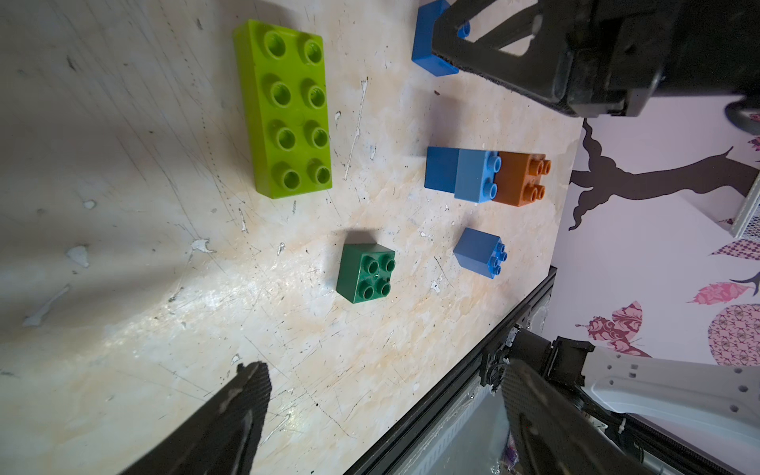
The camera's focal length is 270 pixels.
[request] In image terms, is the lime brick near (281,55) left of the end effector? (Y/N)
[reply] Y.
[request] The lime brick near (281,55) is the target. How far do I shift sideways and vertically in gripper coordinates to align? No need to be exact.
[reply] Move 0.04 m left and 0.10 m up.
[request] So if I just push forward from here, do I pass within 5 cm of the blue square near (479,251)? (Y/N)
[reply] N.
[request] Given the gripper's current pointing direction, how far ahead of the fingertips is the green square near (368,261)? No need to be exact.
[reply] Roughly 0.08 m.
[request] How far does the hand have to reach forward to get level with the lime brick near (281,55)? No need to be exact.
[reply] About 0.06 m along the axis.
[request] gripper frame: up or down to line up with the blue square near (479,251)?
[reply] It's down in the gripper's frame.
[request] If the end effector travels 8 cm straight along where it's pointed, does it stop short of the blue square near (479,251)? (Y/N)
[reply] Y.
